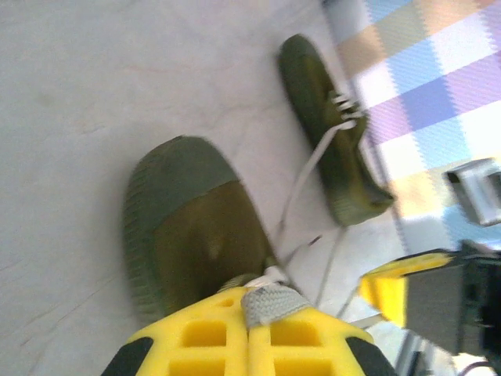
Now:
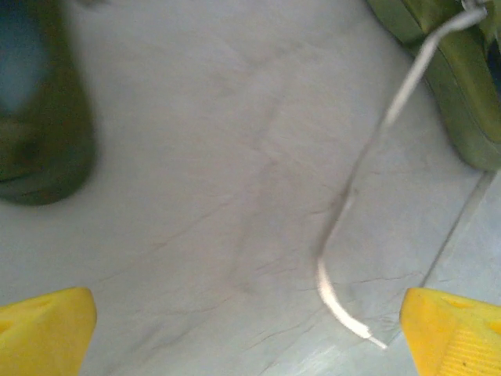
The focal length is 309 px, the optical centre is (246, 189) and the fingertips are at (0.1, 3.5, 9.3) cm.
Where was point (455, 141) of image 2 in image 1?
[332, 202]
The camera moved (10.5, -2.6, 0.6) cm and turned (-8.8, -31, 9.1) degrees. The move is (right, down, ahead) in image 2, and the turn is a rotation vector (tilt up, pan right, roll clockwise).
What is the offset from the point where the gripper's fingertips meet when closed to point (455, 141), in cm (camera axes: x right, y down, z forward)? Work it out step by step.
Same point in image 1: (332, 202)
Lens distortion: small
With the camera's turn undone = (332, 202) rotated by (8.8, 31, -9.1) degrees = (571, 112)
Shift in x = 571 - 455 = 116 px
Pixels from centre = 571 - 246 = 325 px
Depth = (focal length * move right - pixels from centre * move ahead) / shift = (309 * 10.5 - 325 * 0.6) / 116 = (3244.5 - 195) / 116 = 3049.5 / 116 = 26.3 cm
Right of the camera ~ 18.2 cm
Down from the camera ~ -4.1 cm
Offset = (right, down, depth) - fingertips = (18.2, -4.1, 26.3) - (0.1, 3.5, 9.3) = (18.1, -7.6, 17.0) cm
Between the fingers? no
